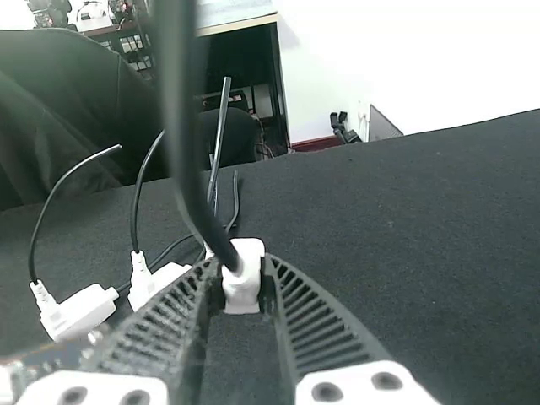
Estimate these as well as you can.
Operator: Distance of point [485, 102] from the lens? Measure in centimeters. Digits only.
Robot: 65.0
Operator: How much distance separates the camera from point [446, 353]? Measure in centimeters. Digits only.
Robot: 23.4
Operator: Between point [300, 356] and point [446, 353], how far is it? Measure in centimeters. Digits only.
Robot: 19.1
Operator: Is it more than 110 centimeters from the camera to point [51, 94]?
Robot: no
